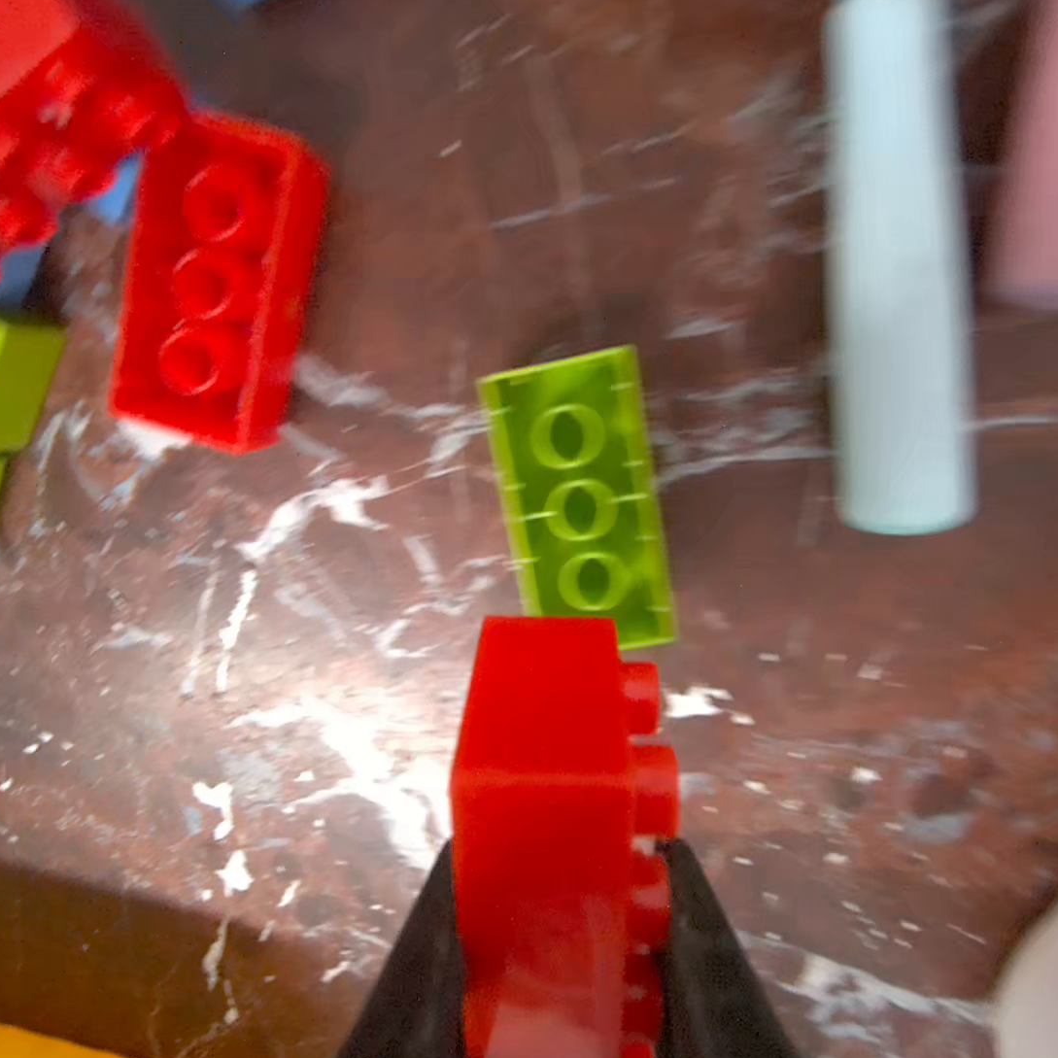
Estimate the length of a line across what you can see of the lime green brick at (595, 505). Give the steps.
Real size ~ 3.4 cm
Endpoints: (507, 523), (656, 493)
Size in the image = sqrt((656 - 507)**2 + (523 - 493)**2) = 152 px
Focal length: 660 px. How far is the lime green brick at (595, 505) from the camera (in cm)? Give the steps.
Distance from the camera = focal length * real size / size in the image = 660 * 3.4 / 152 = 14.8 cm
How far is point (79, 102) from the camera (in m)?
0.11
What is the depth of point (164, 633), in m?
0.18
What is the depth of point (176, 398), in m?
0.15
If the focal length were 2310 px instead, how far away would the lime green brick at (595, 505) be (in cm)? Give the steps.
Distance from the camera = focal length * real size / size in the image = 2310 * 3.4 / 152 = 51.7 cm
